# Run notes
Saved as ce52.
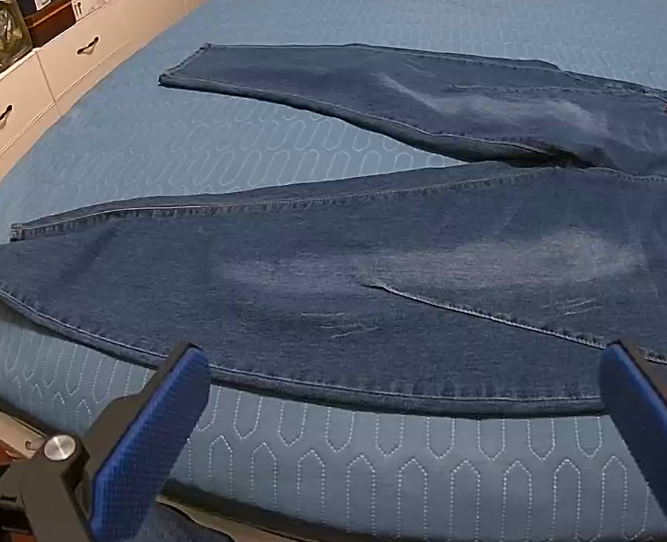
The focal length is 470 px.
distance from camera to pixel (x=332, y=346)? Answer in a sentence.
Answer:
Relative to the camera, pixel (x=332, y=346) sits at a depth of 0.363 m.
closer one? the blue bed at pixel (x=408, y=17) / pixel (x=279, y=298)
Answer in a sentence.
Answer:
Between the blue bed at pixel (x=408, y=17) and pixel (x=279, y=298), the one more in the foreground is pixel (x=279, y=298).
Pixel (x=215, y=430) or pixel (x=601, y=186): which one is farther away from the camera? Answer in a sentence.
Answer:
Out of pixel (x=215, y=430) and pixel (x=601, y=186), the one further from the camera is pixel (x=601, y=186).
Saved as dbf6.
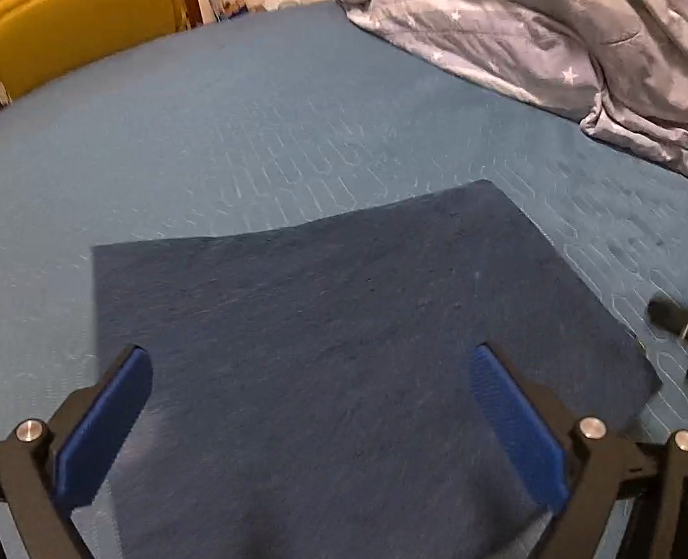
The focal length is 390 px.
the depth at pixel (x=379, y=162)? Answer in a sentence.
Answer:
The distance between the camera and pixel (x=379, y=162) comes out to 0.435 m.
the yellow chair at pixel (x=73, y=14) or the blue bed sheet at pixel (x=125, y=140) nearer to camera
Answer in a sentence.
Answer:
From the camera's viewpoint, the closer of the yellow chair at pixel (x=73, y=14) and the blue bed sheet at pixel (x=125, y=140) is the blue bed sheet.
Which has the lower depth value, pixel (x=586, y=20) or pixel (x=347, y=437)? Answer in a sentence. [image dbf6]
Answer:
Of pixel (x=586, y=20) and pixel (x=347, y=437), the shallower in depth is pixel (x=347, y=437).
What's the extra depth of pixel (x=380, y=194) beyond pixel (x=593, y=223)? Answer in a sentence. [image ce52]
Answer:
Pixel (x=380, y=194) sits deeper in the scene than pixel (x=593, y=223), by 0.078 m.
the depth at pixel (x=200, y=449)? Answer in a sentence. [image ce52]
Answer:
Pixel (x=200, y=449) has a depth from the camera of 0.329 m.
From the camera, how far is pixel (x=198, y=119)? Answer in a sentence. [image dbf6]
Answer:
Relative to the camera, pixel (x=198, y=119) sits at a depth of 0.568 m.
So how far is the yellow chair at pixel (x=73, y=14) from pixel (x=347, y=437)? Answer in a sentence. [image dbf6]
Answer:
A straight line from the yellow chair at pixel (x=73, y=14) to pixel (x=347, y=437) would be 1.705 m long.
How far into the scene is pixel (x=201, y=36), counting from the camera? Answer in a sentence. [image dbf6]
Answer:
The estimated depth of pixel (x=201, y=36) from the camera is 1.068 m.
